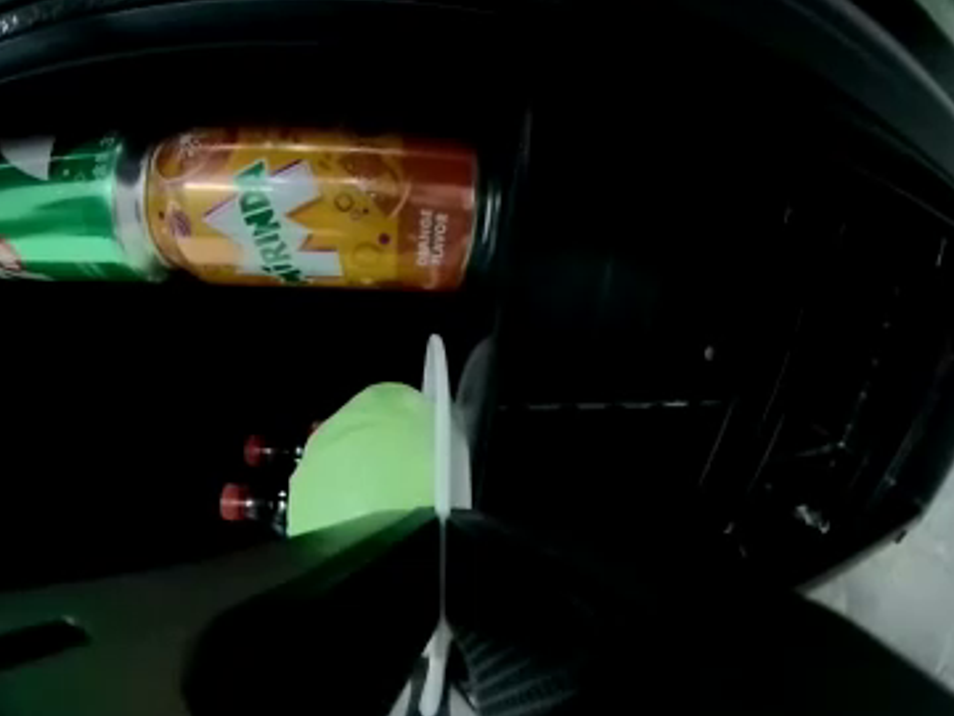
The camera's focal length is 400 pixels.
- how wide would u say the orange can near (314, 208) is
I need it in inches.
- 1.8 inches
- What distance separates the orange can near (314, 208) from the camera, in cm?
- 10.5 centimeters
